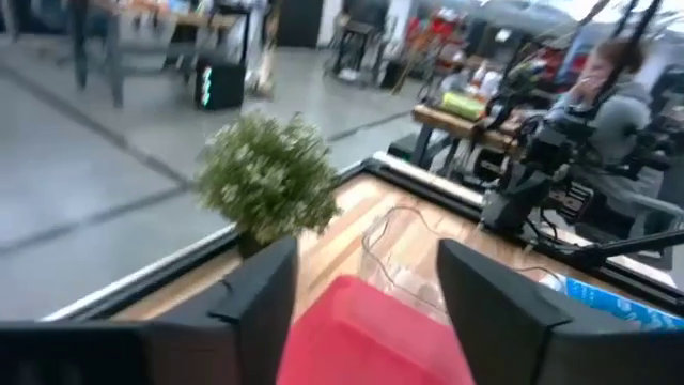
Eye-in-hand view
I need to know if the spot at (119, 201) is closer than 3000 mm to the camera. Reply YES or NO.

YES

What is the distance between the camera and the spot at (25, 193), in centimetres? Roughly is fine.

179 cm

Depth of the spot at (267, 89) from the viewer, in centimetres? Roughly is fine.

442 cm

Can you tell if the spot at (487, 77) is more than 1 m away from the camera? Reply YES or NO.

YES

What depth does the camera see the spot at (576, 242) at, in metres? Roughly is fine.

0.77 m

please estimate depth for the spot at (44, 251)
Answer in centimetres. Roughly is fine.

150 cm

